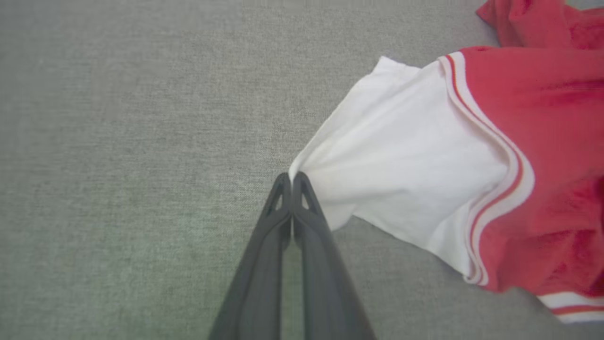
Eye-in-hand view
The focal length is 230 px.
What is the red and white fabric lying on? The red and white fabric is lying on a flat, woven-looking surface.
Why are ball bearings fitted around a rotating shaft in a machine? Ball bearings reduce friction and support the shaft so it can turn smoothly.
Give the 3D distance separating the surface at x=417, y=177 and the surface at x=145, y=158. 0.158 meters.
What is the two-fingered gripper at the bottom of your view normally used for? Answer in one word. Grasping
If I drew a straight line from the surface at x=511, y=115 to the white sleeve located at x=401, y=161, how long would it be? 0.082 meters.
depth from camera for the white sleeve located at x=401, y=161 0.139 meters.
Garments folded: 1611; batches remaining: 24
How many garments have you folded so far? I have folded 1611 garments so far.
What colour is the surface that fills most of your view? The surface is grey.
